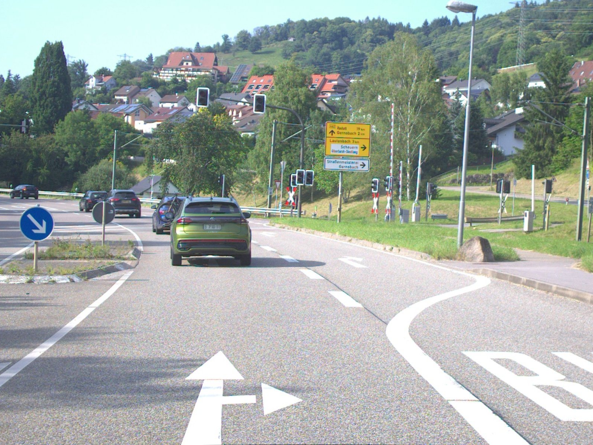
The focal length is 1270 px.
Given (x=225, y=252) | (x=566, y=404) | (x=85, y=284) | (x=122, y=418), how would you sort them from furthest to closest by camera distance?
(x=225, y=252)
(x=85, y=284)
(x=566, y=404)
(x=122, y=418)

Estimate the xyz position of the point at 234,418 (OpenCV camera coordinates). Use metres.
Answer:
(-0.44, 1.38, 9.03)

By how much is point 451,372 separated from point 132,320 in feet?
18.8

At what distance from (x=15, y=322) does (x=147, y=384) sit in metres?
5.46

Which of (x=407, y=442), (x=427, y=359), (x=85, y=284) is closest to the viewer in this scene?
(x=407, y=442)

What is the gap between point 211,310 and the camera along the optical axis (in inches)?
687

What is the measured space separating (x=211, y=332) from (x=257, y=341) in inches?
38.7

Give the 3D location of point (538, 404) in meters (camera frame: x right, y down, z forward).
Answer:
(1.87, 1.40, 9.81)

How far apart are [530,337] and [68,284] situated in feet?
32.3

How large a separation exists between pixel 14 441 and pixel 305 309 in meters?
9.72

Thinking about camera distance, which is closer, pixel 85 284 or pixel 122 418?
pixel 122 418

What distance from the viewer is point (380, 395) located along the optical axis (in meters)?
10.2

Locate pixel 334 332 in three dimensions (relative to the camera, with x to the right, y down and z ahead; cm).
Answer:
(44, 128, 1494)

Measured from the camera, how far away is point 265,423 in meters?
8.86

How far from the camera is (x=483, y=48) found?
33013mm

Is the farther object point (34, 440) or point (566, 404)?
point (566, 404)

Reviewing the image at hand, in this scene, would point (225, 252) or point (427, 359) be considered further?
point (225, 252)

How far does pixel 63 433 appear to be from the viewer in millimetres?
8486

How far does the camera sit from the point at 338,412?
9.33 m

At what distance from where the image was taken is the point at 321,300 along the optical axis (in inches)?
755

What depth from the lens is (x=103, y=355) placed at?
41.2ft

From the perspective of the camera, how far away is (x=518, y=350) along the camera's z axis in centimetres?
1330

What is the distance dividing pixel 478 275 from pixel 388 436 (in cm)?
1810
